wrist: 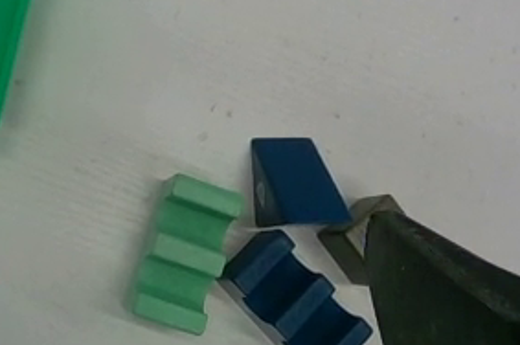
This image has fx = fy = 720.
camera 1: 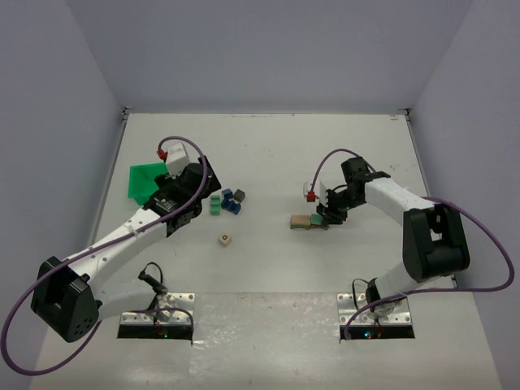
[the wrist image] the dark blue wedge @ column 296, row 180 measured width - 35 millimeters
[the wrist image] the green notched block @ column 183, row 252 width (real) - 29 millimeters
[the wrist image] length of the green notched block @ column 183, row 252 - 58 millimeters
